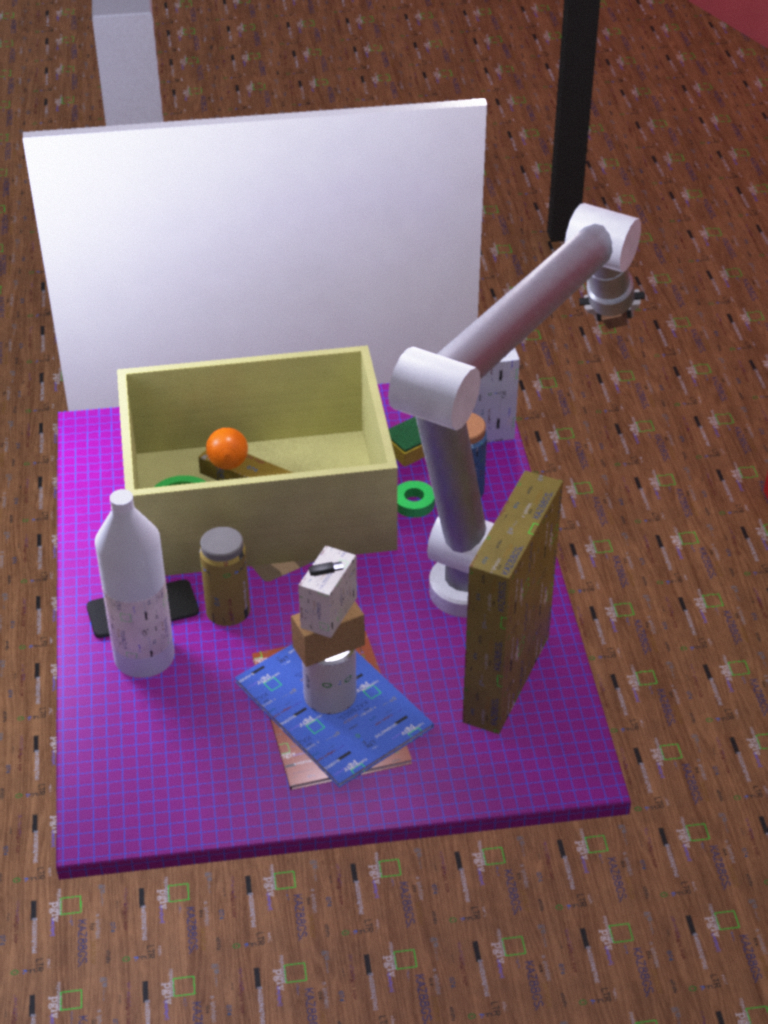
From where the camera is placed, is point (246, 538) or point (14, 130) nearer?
point (246, 538)

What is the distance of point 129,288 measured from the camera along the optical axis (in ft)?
10.074

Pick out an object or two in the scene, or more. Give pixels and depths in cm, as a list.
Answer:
- box (327,646): 228.2 cm

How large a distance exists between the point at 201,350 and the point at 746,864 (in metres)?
1.420

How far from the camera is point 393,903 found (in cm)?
319.3

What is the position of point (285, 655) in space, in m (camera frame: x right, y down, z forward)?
(-0.142, 0.206, 2.453)

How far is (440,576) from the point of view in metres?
2.548

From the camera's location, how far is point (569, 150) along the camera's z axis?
15.063 feet

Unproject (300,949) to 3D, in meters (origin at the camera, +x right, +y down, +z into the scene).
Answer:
(-0.153, 0.800, 3.121)

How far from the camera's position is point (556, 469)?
4.087 metres

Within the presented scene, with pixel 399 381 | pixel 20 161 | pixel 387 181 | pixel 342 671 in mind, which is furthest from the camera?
pixel 20 161

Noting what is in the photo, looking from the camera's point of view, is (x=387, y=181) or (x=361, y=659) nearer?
(x=361, y=659)

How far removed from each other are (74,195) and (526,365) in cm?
171.8

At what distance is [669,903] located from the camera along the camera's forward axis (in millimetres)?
3191

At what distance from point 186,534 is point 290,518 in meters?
0.157

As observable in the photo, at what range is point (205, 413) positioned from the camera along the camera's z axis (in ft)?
9.082

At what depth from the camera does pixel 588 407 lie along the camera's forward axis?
13.968 feet

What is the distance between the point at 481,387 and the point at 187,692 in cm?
70.5
